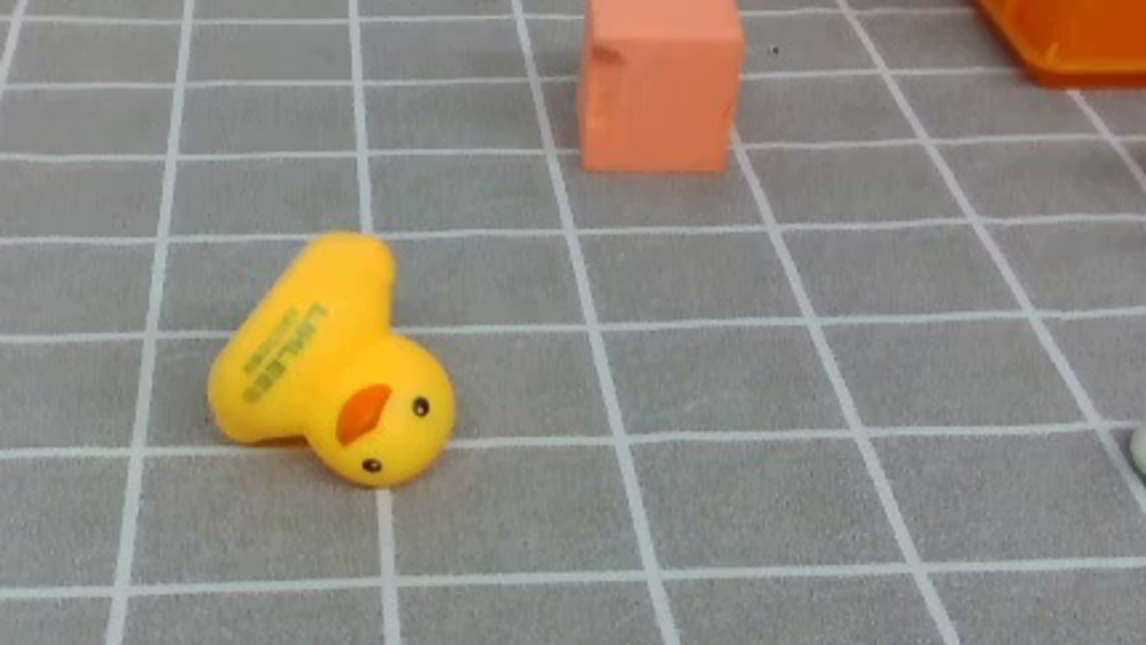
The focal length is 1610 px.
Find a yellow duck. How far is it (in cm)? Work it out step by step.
Pixel: (318, 369)
Edges: (261, 305), (440, 448)
Size in pixels = sqrt((440 - 261)**2 + (448 - 305)**2) = 229 px
True size ~ 4.3 cm
Depth = focal length * true size / size in pixels = 1610 * 4.3 / 229 = 30.2 cm
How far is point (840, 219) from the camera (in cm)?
40.1
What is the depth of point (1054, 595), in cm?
30.0
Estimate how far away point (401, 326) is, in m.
0.363
